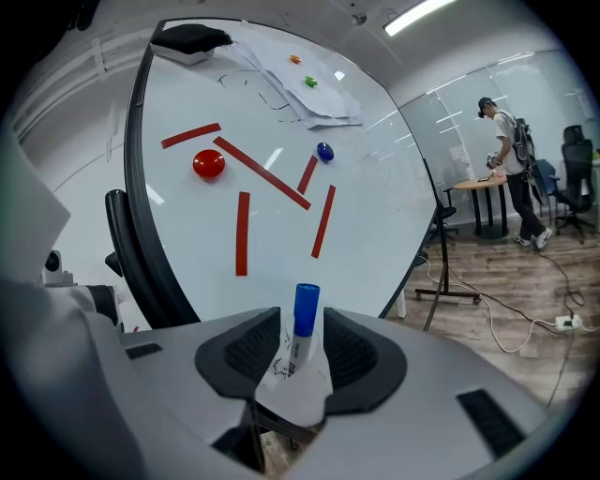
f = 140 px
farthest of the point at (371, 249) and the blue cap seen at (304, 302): The point at (371, 249).
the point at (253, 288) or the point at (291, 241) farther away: The point at (291, 241).
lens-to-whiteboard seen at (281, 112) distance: 161 mm.
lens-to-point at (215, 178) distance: 117 mm.
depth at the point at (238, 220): 127 mm.
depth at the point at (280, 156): 155 mm.
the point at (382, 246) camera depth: 252 mm.
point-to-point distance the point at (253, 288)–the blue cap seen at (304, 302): 57 mm.
